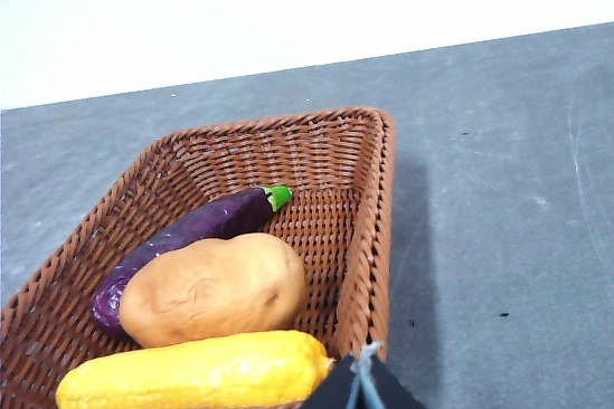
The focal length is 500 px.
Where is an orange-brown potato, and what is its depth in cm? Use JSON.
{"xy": [214, 288], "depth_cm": 24.0}
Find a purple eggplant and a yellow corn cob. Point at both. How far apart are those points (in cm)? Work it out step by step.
Purple eggplant: at (191, 231), depth ≈ 30.7 cm
Yellow corn cob: at (191, 374), depth ≈ 22.0 cm
Difference across the image ≈ 7.5 cm
Depth difference = 30.7 − 22.0 = 8.7 cm
Straight-line distance = √(difference across the image² + depth difference²) = √(7.5² + 8.7²) = 11.5 cm
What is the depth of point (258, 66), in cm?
71.3
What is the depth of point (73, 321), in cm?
27.8
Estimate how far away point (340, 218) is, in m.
0.376
